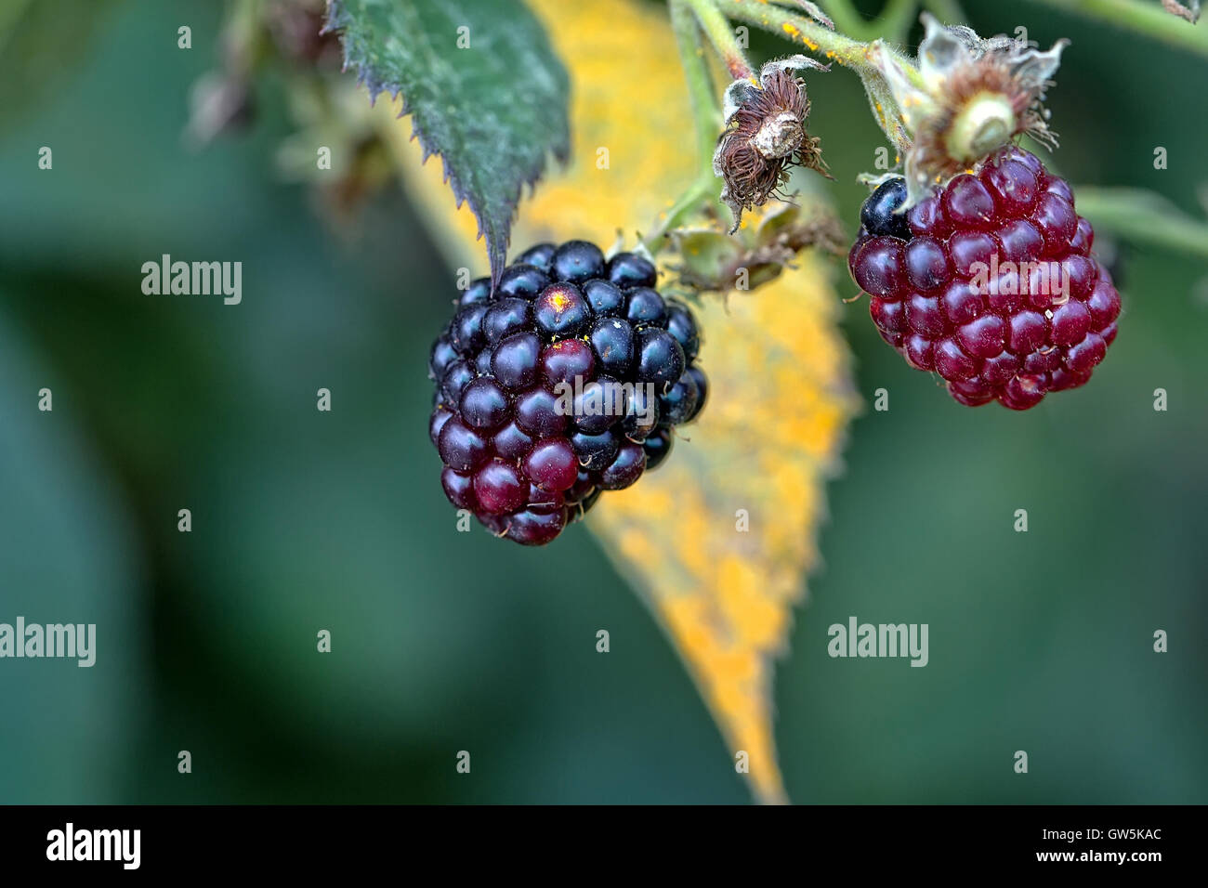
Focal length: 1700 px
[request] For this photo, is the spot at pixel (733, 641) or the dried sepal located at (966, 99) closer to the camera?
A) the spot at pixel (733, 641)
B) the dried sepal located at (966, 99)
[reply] B) the dried sepal located at (966, 99)
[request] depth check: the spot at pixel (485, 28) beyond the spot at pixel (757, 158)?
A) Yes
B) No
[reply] A) Yes
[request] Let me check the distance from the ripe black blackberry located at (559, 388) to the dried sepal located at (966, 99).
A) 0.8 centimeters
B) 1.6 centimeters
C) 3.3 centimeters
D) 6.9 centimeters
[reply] C) 3.3 centimeters
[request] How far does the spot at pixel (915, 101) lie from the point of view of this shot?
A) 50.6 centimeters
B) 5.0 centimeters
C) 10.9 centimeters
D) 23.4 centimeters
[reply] C) 10.9 centimeters
